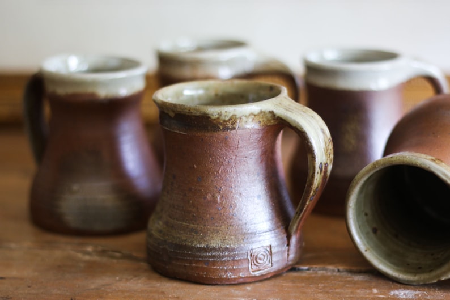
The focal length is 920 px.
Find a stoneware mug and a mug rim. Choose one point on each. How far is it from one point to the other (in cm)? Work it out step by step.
Stoneware mug: at (232, 182), depth: about 55.6 cm
Mug rim: at (213, 108), depth: about 53.7 cm
Offset in the image plane: about 4.5 cm
Depth offset = 55.6 - 53.7 = 1.9 cm
Distance = sqrt(offset in the image plane^2 + depth offset^2) = sqrt(4.5^2 + 1.9^2) = 4.9 cm
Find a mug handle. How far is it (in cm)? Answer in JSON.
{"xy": [314, 156], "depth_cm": 54.1}
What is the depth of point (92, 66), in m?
0.691
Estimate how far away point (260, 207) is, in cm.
56.2
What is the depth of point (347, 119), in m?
0.651
